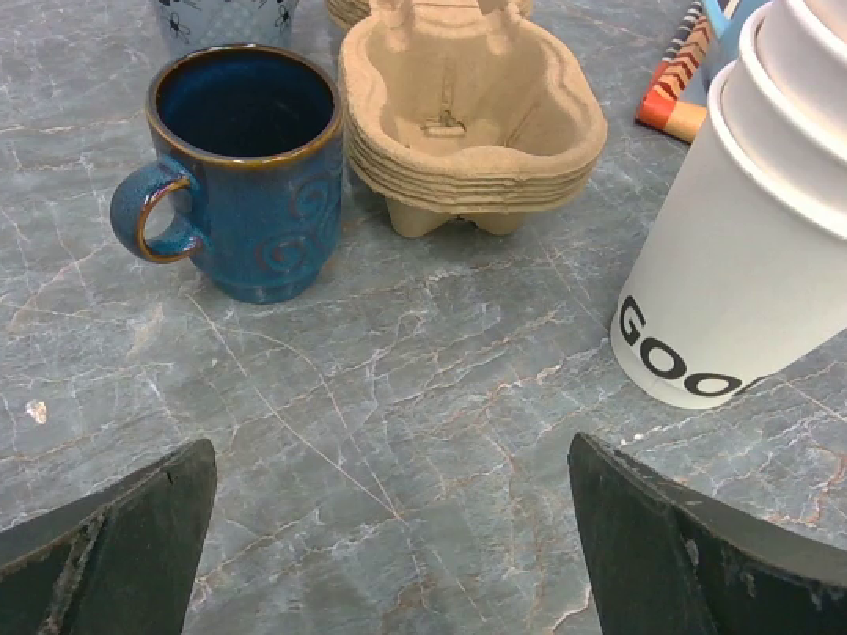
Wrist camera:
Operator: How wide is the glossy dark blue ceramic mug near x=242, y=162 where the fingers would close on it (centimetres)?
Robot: I'd put it at 6.6 centimetres.
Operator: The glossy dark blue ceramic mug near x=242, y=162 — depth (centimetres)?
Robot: Around 18.6 centimetres.
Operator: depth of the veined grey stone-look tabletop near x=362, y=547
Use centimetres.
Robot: Approximately 21.1 centimetres.
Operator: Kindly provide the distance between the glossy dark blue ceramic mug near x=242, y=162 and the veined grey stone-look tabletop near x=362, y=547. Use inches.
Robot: Straight line: 5.1 inches.
